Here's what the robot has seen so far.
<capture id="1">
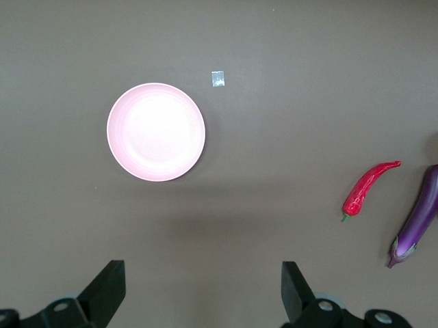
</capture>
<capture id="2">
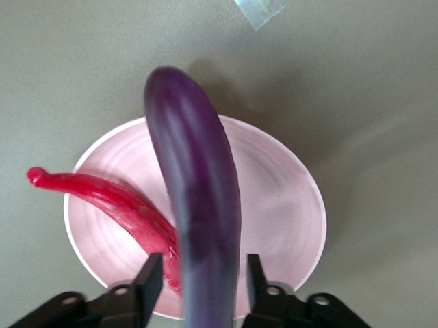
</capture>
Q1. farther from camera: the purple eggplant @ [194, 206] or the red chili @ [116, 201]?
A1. red chili

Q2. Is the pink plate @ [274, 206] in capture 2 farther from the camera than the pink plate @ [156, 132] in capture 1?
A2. No

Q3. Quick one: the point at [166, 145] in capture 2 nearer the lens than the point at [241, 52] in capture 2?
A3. Yes

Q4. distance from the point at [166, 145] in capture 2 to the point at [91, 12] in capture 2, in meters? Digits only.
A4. 0.11

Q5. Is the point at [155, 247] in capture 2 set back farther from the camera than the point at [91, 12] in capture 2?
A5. Yes

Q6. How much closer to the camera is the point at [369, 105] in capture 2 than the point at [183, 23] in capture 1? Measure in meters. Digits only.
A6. 0.35

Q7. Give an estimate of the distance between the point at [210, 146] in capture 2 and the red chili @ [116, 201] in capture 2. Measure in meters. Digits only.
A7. 0.11

